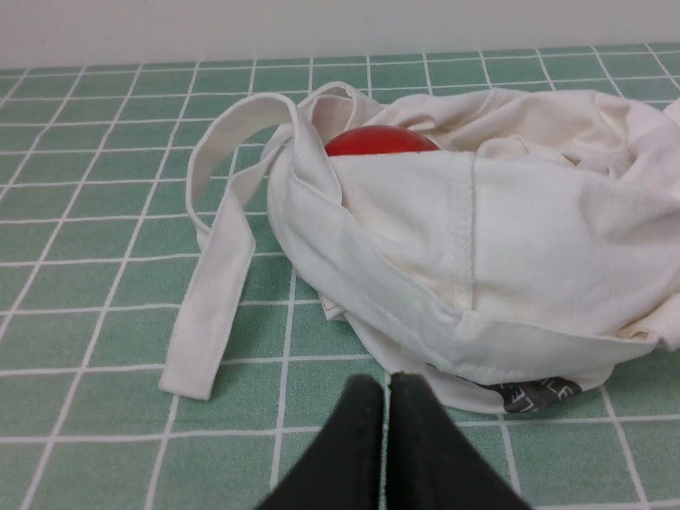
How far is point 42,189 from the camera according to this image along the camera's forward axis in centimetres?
41.2

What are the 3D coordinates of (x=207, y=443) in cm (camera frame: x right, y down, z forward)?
(-5.5, 7.9, 27.0)

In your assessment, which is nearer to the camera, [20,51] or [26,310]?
[26,310]

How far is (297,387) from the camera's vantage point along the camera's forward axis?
11.40 inches

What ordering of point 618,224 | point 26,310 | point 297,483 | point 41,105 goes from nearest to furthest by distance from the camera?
1. point 297,483
2. point 618,224
3. point 26,310
4. point 41,105

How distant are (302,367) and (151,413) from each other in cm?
6.8

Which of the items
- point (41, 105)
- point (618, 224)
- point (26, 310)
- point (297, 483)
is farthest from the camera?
point (41, 105)

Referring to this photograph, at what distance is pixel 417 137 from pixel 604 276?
116mm

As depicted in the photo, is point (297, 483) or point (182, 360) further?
point (182, 360)

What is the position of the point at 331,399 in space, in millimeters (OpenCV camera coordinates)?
(-4, 64, 284)

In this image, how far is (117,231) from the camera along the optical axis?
0.378 meters

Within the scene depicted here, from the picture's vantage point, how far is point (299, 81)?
1.667ft

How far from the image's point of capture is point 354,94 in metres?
0.340

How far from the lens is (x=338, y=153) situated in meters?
0.304

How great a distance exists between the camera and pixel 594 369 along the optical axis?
0.246 m

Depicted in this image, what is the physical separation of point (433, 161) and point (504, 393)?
0.330ft

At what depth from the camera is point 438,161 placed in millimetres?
254

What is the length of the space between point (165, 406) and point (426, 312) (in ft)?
0.411

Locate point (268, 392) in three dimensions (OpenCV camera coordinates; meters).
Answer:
(-0.032, 0.062, 0.288)

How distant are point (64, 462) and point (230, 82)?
1.080 feet

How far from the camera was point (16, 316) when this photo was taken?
0.331m

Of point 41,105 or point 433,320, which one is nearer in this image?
point 433,320

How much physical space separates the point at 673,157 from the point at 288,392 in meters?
0.193
